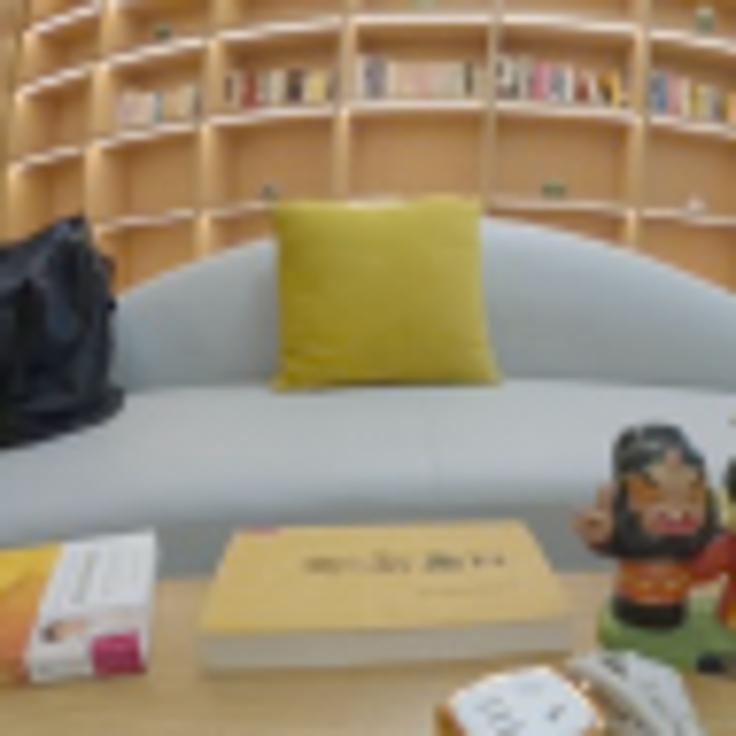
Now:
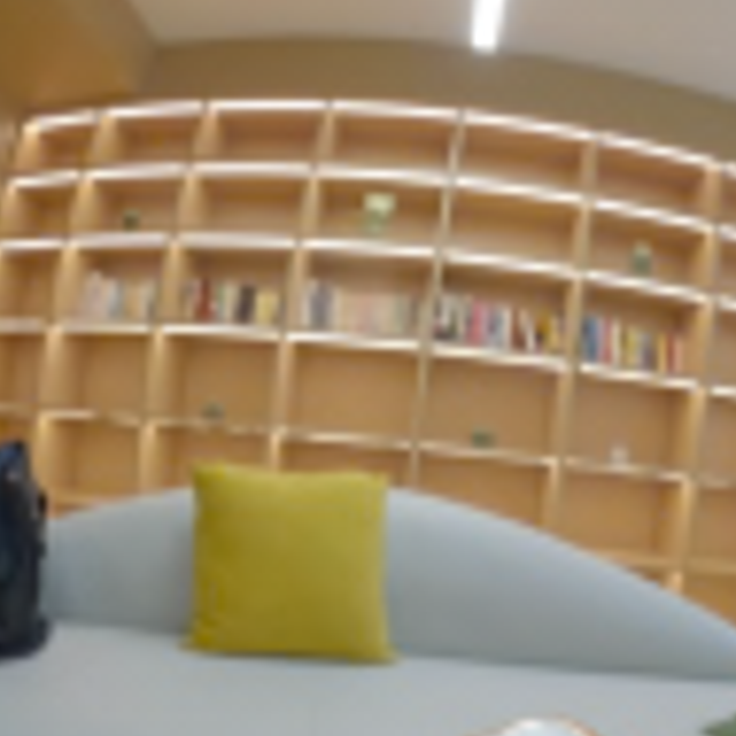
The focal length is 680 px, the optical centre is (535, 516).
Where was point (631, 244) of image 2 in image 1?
[693, 6]
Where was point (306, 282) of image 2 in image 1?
[357, 57]
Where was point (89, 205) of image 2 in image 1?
[116, 29]
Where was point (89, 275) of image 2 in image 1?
[124, 91]
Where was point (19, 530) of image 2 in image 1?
[86, 290]
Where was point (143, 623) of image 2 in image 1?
[225, 377]
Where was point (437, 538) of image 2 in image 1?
[534, 259]
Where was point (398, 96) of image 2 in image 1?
out of view
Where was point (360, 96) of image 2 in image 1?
out of view
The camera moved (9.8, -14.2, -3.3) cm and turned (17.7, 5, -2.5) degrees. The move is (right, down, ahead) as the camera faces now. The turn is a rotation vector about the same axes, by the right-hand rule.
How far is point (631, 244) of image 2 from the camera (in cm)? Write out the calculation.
In image 1: (693, 6)
Lens distortion: too large to triangulate
Depth ≈ 276.4 cm
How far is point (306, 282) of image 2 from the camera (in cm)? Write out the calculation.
In image 1: (357, 57)
Lens distortion: too large to triangulate
Depth ≈ 247.2 cm
